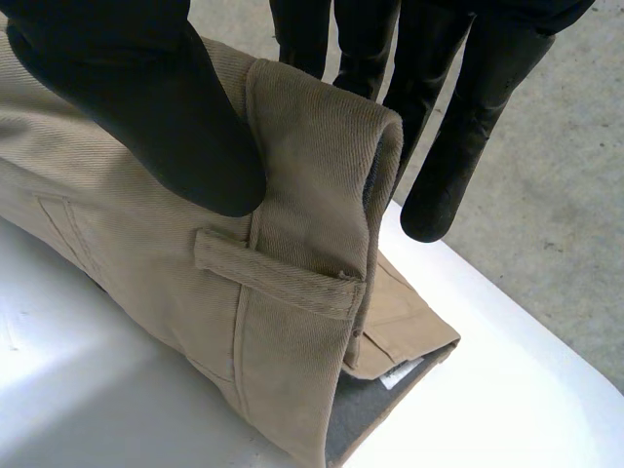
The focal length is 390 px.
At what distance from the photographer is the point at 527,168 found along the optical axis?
1.988 ft

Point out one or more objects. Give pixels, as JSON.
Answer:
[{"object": "shorts", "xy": [196, 282]}]

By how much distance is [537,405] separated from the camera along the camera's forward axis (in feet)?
1.298

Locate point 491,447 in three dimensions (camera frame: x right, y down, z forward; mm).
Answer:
(142, 167, 294)

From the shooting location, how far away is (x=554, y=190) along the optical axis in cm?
59.6

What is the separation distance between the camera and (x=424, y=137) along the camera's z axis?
2.174ft

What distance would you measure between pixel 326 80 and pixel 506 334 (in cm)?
52.7

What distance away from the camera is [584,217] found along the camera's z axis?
1.922 feet

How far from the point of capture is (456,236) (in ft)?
2.213

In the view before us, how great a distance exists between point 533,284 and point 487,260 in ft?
0.261

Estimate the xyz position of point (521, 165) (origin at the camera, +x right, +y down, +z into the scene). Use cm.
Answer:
(33.9, -10.5, 60.9)

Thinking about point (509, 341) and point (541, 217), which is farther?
point (541, 217)

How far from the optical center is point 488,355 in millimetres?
423

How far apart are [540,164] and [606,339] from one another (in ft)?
0.981

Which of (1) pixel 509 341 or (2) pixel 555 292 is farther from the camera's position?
(2) pixel 555 292

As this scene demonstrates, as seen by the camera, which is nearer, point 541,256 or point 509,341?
point 509,341

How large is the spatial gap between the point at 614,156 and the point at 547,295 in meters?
0.235

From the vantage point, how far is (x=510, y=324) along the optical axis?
0.562 meters
